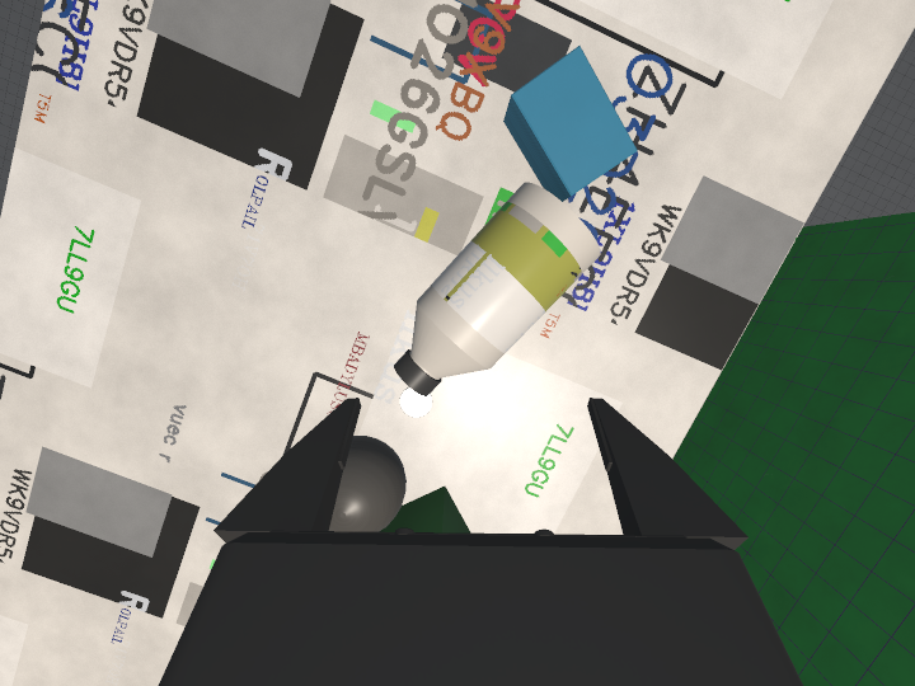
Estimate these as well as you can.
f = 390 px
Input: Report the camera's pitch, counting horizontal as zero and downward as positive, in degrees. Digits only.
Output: 80
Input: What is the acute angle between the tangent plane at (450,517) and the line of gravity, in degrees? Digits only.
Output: 0
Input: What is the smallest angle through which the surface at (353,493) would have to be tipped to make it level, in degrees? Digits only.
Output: 24
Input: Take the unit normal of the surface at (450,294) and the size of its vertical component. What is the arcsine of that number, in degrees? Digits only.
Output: 51
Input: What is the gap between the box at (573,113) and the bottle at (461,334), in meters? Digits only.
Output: 0.012
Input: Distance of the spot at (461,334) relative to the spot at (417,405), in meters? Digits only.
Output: 0.094
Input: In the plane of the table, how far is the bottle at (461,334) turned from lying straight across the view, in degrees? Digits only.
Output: 47
